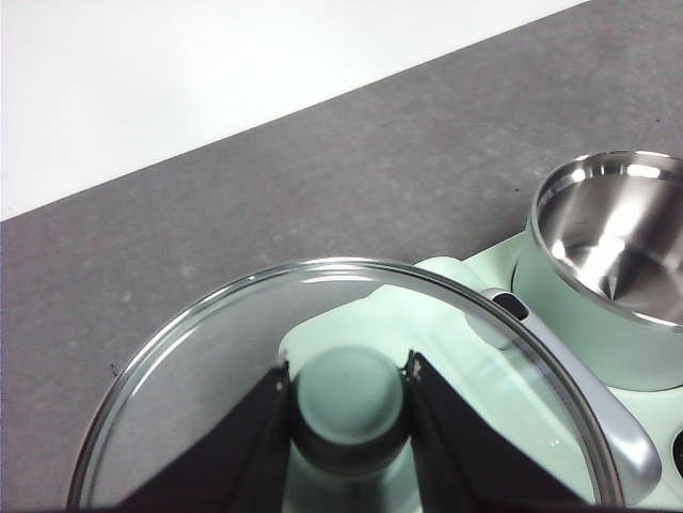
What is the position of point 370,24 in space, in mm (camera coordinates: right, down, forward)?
(28, -307, 642)

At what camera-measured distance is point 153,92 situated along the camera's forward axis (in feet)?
1.829

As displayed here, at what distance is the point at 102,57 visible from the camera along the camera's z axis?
19.87 inches

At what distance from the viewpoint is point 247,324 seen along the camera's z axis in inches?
7.20

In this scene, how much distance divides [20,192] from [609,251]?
62.1cm

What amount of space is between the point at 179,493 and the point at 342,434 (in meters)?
0.043

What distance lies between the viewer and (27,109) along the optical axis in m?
0.504

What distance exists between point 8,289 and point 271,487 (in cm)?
55.0

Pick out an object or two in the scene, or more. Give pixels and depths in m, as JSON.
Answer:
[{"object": "lid", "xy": [342, 429], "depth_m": 0.107}, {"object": "small steamer", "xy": [619, 268], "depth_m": 0.403}]

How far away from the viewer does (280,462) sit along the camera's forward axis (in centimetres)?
9.7

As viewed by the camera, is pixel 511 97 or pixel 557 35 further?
pixel 557 35

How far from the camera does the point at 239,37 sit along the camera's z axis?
564 millimetres

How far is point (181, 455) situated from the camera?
0.259 feet

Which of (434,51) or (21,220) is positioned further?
(434,51)

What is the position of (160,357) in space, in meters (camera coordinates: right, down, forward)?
(-0.065, 0.034, 0.167)

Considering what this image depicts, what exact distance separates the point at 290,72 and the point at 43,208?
0.350m

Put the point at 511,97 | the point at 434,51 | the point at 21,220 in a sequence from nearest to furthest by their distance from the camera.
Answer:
the point at 21,220 < the point at 511,97 < the point at 434,51

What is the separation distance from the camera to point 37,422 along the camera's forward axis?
1.373 ft
